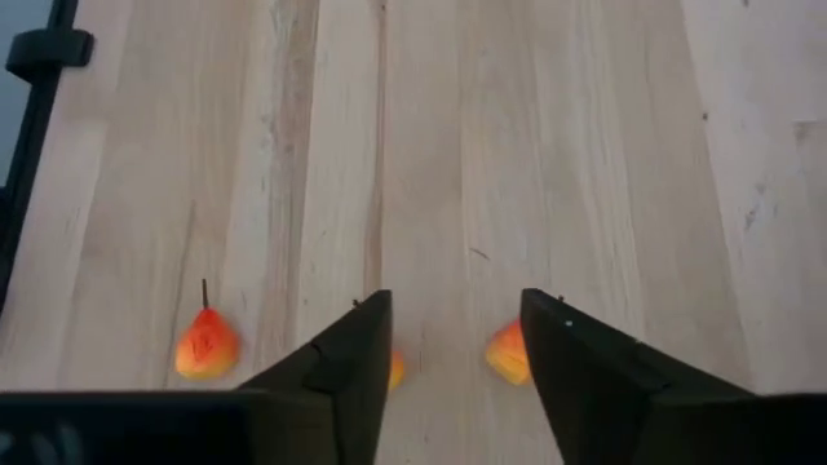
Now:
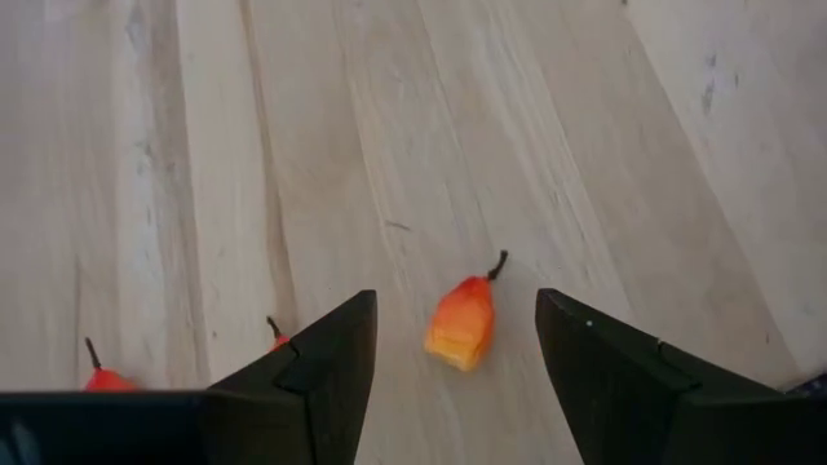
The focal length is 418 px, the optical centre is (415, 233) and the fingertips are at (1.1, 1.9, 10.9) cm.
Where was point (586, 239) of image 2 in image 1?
[628, 304]
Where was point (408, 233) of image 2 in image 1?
[487, 262]
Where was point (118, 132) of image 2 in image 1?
[246, 102]
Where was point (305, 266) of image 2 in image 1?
[394, 266]
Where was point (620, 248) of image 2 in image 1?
[653, 317]
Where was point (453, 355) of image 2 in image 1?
[515, 372]
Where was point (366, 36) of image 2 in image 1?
[484, 83]
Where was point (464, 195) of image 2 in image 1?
[538, 244]
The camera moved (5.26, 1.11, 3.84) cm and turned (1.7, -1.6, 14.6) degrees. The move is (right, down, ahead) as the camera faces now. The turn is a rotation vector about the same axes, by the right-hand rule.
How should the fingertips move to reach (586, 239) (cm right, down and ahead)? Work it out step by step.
Same point in image 1: (628, 304)
Lens distortion: small
Corrected for the turn = (628, 304) rotated by (-1.7, 1.6, -14.6) degrees = (657, 259)
Parallax in x = 657 - 586 = 71 px
Pixels from centre = 657 - 415 = 242 px
Depth = (focal length × move right - pixels from centre × move ahead) / parallax = (418 × 5.26 - 242 × 3.84) / 71 = (2198.68 - 929.28) / 71 = 1269.4 / 71 = 17.9 cm
Right of the camera = (x - centre x) × depth / focal length = (586 - 415) × 17.9 / 418 = 7.3 cm
Down from the camera = (y - centre y) × depth / focal length = (239 - 233) × 17.9 / 418 = 0.3 cm
From the fingertips = (right, down, depth) - fingertips = (7.3, 0.3, 17.9) - (1.1, 1.9, 10.9) = (6.2, -1.6, 7.0) cm
Is that point where the fingertips would close? no
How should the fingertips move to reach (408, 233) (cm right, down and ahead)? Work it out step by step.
Same point in image 1: (487, 262)
Lens distortion: small
Corrected for the turn = (487, 262) rotated by (-1.7, 1.6, -14.6) degrees = (506, 254)
Parallax in x = 506 - 408 = 98 px
Pixels from centre = 506 - 415 = 91 px
Depth = (focal length × move right - pixels from centre × move ahead) / parallax = (418 × 5.26 - 91 × 3.84) / 98 = (2198.68 - 349.44) / 98 = 1849.24 / 98 = 18.9 cm
Right of the camera = (x - centre x) × depth / focal length = (408 - 415) × 18.9 / 418 = -0.3 cm
Down from the camera = (y - centre y) × depth / focal length = (233 - 233) × 18.9 / 418 = 0.0 cm
From the fingertips = (right, down, depth) - fingertips = (-0.3, 0.0, 18.9) - (1.1, 1.9, 10.9) = (-1.4, -1.9, 8.0) cm
Is that point where the fingertips would close? no
